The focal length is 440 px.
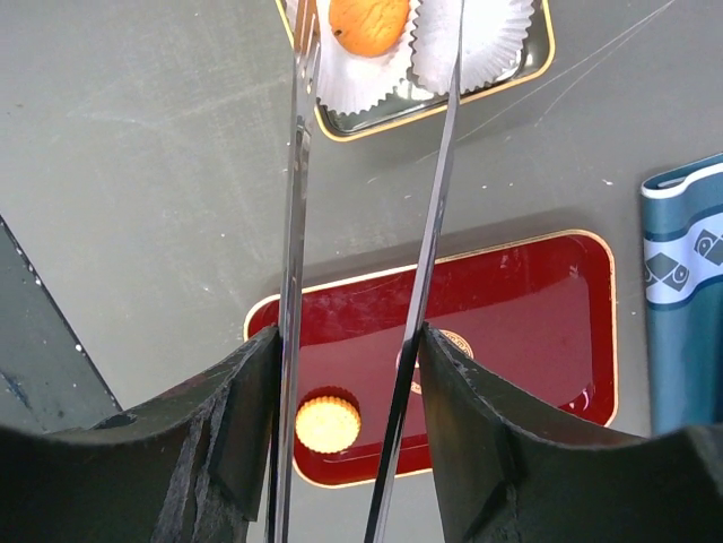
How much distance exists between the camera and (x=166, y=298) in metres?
0.302

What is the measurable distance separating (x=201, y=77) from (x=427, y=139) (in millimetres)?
135

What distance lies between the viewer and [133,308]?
305 mm

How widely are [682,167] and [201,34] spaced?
0.296 meters

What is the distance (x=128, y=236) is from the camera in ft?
0.937

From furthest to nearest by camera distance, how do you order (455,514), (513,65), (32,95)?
(32,95) > (513,65) > (455,514)

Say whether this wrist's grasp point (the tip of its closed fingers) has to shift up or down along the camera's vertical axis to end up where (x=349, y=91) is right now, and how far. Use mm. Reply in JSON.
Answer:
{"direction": "up", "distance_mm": 115}

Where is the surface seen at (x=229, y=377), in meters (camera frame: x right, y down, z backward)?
(-0.028, 0.022, -0.095)

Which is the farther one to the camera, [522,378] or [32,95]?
[522,378]

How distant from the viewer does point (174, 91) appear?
25.3 centimetres

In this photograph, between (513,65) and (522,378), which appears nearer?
(513,65)

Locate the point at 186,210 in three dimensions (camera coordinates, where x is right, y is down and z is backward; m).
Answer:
(-0.110, -0.041, -0.280)

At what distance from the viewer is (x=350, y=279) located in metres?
0.278

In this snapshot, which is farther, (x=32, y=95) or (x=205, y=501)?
(x=32, y=95)

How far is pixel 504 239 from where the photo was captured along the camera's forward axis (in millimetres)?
288

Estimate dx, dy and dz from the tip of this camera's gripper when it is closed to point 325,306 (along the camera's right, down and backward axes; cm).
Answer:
(-2.0, 0.1, -15.2)

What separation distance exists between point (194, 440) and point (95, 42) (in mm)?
265

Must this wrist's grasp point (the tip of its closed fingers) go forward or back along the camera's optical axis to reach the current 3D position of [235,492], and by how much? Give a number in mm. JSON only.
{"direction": "back", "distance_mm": 62}

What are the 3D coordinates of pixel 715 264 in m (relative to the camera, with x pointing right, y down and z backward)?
(0.236, -0.007, -0.292)

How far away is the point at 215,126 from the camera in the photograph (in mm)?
260

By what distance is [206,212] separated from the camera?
28.0 centimetres

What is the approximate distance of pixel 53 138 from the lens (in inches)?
10.32

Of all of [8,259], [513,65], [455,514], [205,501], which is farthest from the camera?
[8,259]

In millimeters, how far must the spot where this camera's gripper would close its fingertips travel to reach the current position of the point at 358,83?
143

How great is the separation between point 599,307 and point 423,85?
18.8cm

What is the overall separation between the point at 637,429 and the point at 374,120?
12.34 inches

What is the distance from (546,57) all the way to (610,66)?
7.4cm
